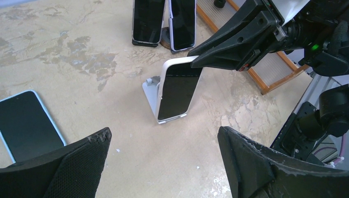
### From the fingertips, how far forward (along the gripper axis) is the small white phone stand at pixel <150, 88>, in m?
Around 0.227 m forward.

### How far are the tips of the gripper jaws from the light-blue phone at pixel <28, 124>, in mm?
The fingertips are 311 mm from the light-blue phone at pixel <28, 124>.

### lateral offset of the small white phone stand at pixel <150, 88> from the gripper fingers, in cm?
Looks like 5.6 cm left.

